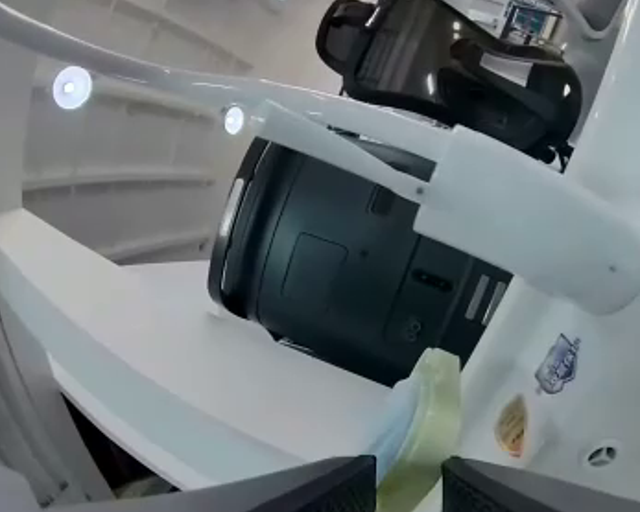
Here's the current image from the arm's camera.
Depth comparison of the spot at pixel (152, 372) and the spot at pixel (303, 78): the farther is the spot at pixel (303, 78).
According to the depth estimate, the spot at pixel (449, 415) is 89 millimeters from the camera.
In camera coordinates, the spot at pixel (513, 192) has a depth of 97 millimeters.
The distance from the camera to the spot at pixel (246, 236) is 683 millimeters.
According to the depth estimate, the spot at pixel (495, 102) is 748 millimeters from the camera.
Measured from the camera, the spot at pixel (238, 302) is 716 millimeters away.
